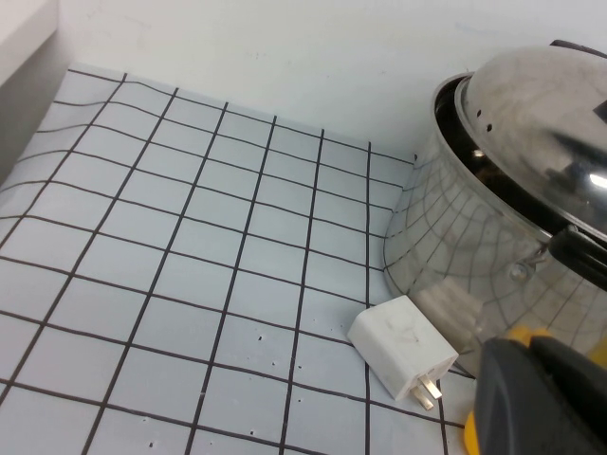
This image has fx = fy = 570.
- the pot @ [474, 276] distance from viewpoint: 37 centimeters
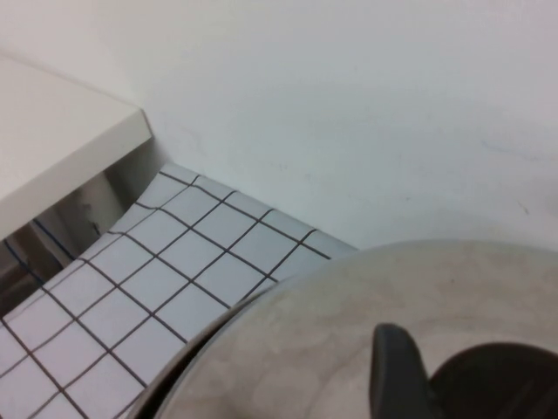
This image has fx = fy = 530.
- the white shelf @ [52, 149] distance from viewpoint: 52 centimeters
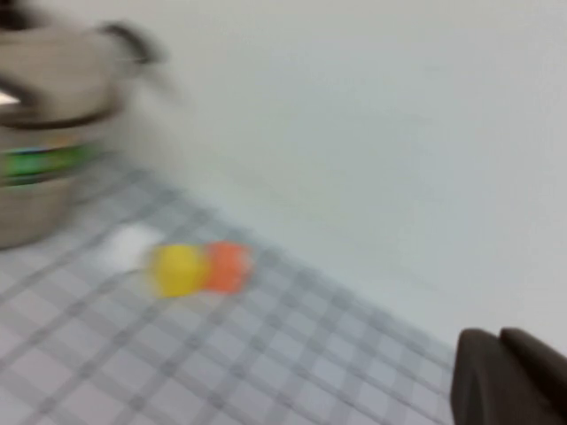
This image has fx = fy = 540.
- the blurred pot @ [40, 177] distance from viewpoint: 45 centimeters
